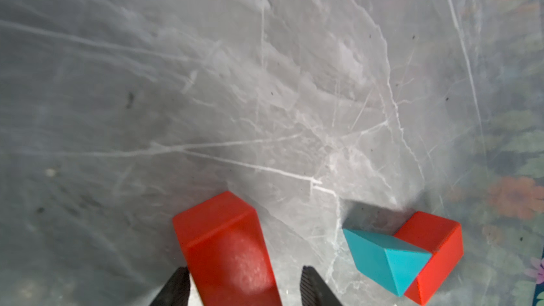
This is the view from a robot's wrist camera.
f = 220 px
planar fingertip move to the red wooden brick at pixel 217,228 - 0.5 in left and 1.2 in up
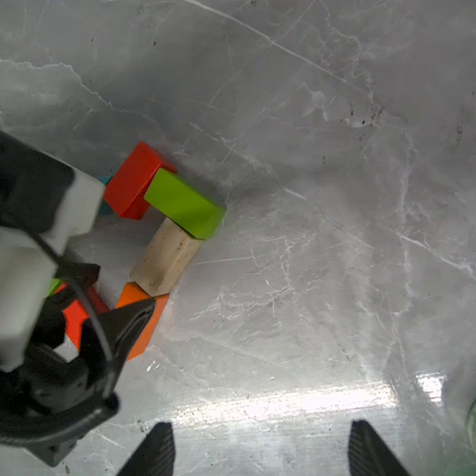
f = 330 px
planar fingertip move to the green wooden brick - 2.5 in left and 0.3 in up
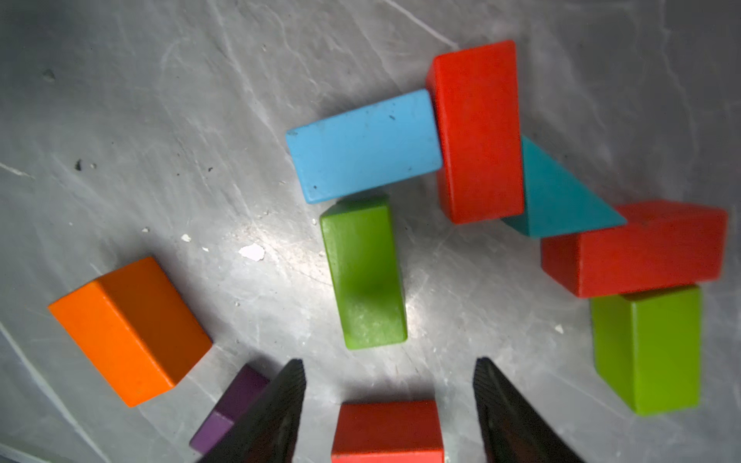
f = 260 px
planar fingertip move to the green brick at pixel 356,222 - 0.4 in left and 1.6 in up
